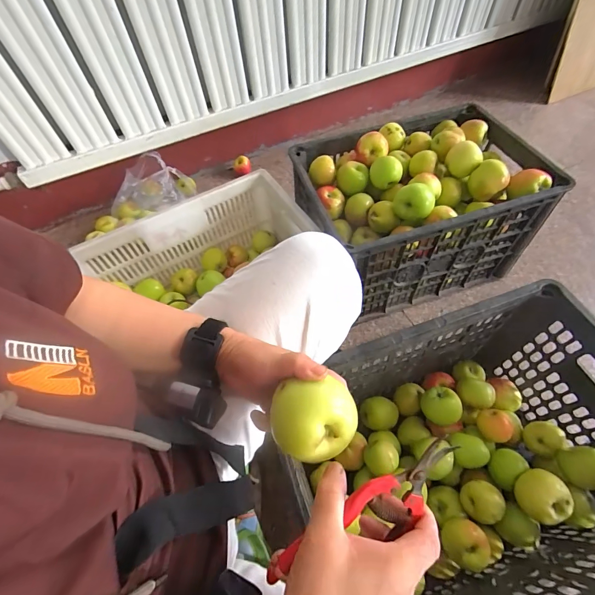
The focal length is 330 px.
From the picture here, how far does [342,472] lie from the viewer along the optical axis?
25.3 centimetres

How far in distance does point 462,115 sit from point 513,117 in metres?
0.746

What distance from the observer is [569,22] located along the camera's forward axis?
110.5 centimetres

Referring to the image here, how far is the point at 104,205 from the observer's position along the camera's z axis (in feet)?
3.444

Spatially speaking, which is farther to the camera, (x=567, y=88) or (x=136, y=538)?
(x=567, y=88)

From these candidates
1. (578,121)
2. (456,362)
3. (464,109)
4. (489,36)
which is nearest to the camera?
(456,362)

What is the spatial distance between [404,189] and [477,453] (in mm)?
491

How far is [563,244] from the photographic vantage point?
0.929 m

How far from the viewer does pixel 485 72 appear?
1.298 m

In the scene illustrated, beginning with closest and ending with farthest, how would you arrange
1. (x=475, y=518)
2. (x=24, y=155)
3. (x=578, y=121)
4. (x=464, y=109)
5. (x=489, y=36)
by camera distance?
1. (x=475, y=518)
2. (x=464, y=109)
3. (x=24, y=155)
4. (x=489, y=36)
5. (x=578, y=121)

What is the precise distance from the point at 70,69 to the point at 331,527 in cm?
111.6

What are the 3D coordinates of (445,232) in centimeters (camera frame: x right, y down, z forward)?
(28.4, -12.5, 63.4)

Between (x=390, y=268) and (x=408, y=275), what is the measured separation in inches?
2.88

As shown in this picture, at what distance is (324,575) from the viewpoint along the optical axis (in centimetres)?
19.9

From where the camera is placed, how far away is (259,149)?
122.2 cm

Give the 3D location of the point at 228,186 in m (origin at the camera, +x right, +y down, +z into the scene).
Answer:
(-0.154, -0.250, 0.741)

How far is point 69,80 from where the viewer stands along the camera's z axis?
0.839 meters

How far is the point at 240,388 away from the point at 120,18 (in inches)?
38.88

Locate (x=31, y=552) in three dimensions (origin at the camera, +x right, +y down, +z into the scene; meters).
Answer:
(-0.129, 0.124, 0.160)

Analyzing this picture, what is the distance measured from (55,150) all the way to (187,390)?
3.096 ft

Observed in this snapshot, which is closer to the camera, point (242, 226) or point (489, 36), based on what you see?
point (242, 226)

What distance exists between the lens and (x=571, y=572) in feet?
1.310
